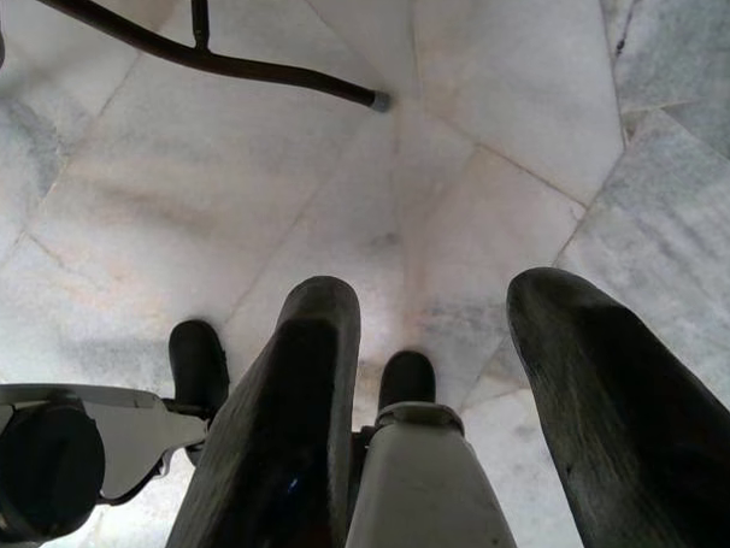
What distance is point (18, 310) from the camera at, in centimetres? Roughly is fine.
68 cm.
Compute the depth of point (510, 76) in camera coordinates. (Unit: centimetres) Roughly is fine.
64 cm.
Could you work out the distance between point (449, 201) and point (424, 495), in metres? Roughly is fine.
0.49 m.
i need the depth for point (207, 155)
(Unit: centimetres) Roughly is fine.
66 cm.
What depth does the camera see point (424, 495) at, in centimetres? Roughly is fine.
19 cm.
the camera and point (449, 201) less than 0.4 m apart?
Nope.
